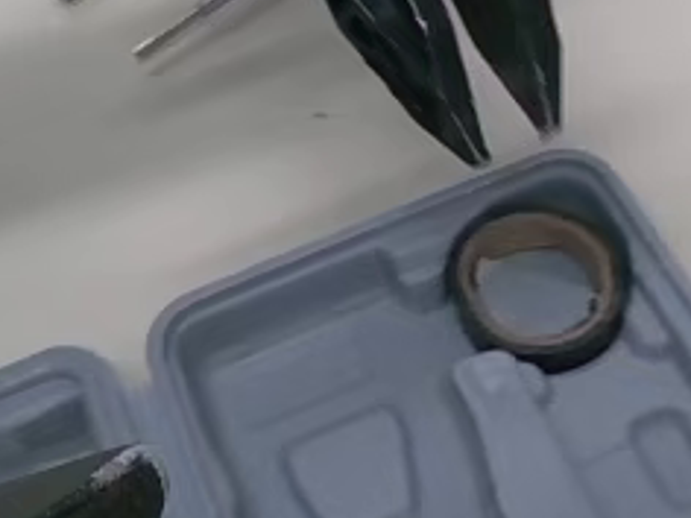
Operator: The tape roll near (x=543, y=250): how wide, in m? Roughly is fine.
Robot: About 0.04 meters across.
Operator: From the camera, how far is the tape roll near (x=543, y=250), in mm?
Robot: Its depth is about 279 millimeters.
